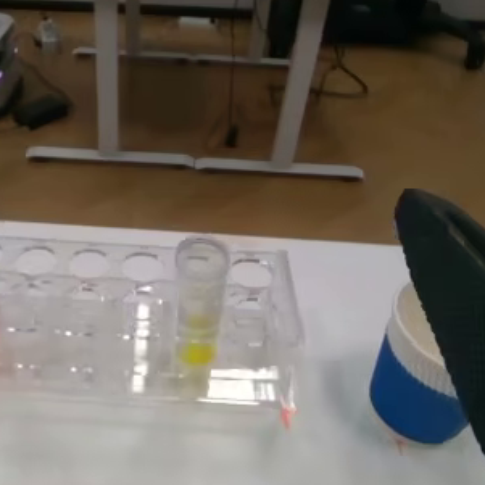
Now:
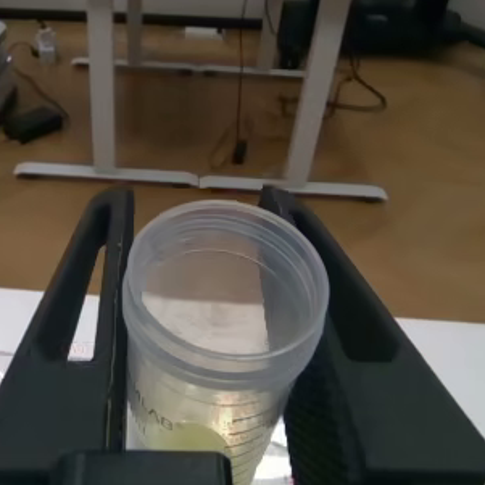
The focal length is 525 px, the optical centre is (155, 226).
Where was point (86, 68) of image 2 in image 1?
[90, 59]
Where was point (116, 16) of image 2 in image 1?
[119, 11]
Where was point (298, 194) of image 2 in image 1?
[285, 174]
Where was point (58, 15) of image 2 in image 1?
[57, 5]
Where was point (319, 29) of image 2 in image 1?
[302, 26]
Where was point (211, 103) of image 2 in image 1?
[206, 91]
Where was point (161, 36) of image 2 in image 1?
[157, 26]
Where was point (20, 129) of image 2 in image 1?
[28, 116]
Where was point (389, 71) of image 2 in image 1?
[371, 60]
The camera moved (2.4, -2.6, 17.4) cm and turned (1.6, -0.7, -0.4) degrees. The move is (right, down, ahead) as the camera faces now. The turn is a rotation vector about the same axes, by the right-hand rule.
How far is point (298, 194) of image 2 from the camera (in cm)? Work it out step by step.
In image 1: (285, 174)
Lens distortion: small
With the camera's turn undone = (285, 174) rotated by (-1.6, 0.7, 0.4) degrees = (292, 190)
Parallax in x = 292 − 298 = -6 px, too small to triangulate
Depth by eye ≈ 164.8 cm
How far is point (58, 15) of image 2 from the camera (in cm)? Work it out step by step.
In image 1: (57, 5)
Lens distortion: small
With the camera's turn undone = (57, 5) rotated by (-1.6, 0.7, 0.4) degrees = (66, 22)
Parallax in x = 66 − 58 = 8 px, too small to triangulate
Depth by eye ≈ 305.5 cm
